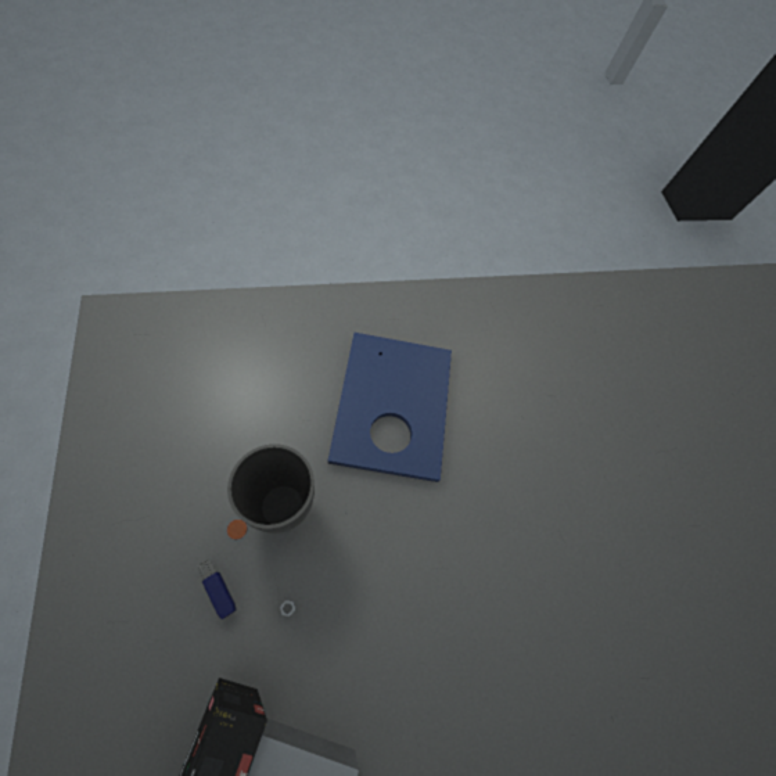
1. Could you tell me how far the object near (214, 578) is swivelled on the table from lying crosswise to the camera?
56°
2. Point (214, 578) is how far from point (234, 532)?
4.6 centimetres
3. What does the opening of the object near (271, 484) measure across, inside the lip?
6.6 centimetres
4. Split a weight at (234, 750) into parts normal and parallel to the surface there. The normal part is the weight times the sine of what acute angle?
76°
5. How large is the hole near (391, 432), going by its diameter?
4.9 centimetres
